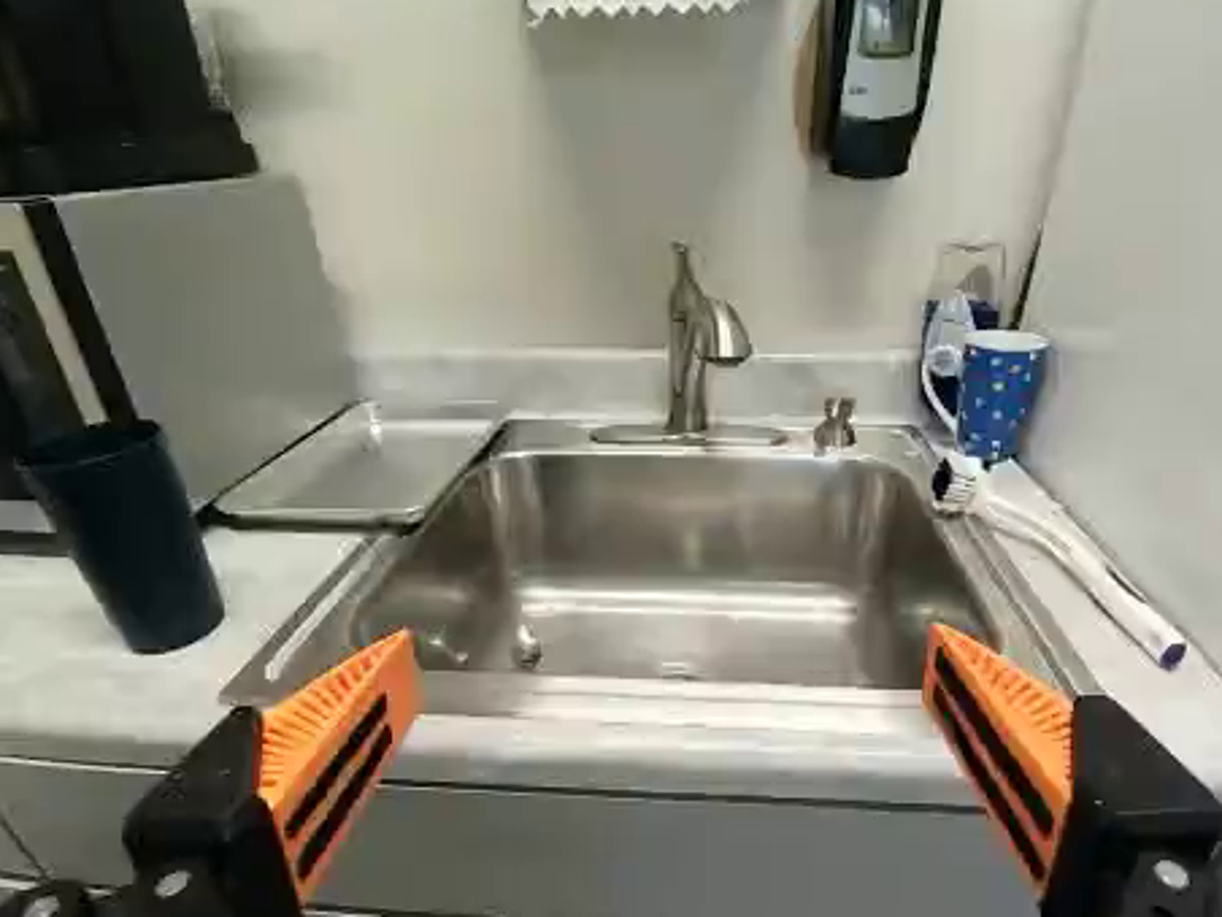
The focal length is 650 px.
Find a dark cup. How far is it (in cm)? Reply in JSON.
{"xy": [109, 488], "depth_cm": 43.9}
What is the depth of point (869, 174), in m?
0.719
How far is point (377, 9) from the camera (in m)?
0.749
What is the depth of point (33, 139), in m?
0.521
